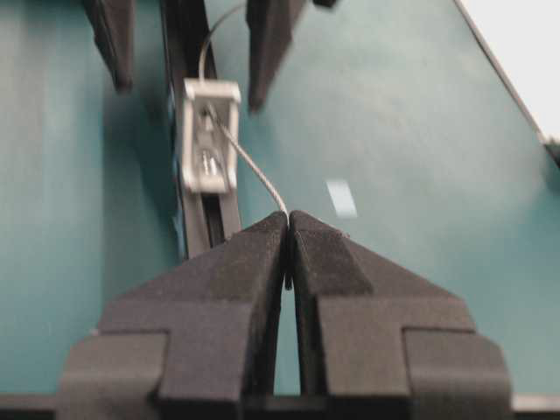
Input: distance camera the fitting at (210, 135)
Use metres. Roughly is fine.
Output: Approx. 0.20m.
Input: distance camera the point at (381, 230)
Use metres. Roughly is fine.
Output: Approx. 0.25m.
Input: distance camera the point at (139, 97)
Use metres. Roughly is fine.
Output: Approx. 0.27m.
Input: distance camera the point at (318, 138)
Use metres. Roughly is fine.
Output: Approx. 0.28m.
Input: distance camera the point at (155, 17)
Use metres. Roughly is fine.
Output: Approx. 0.31m.
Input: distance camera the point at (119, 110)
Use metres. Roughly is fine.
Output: Approx. 0.26m.
